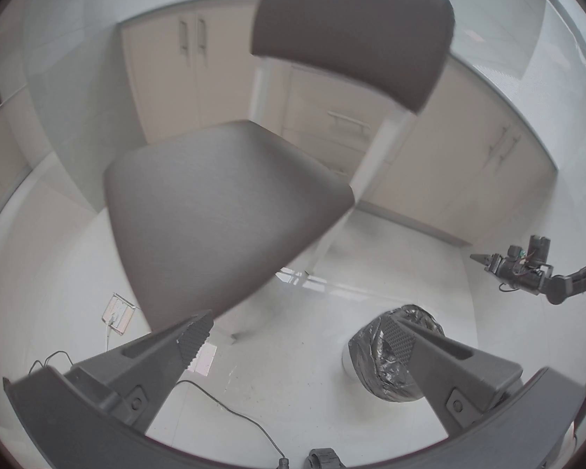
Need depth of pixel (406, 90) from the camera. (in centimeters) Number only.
17.4

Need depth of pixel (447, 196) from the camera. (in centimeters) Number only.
66.1

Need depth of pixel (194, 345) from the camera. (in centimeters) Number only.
7.6

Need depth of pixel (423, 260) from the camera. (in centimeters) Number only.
83.5

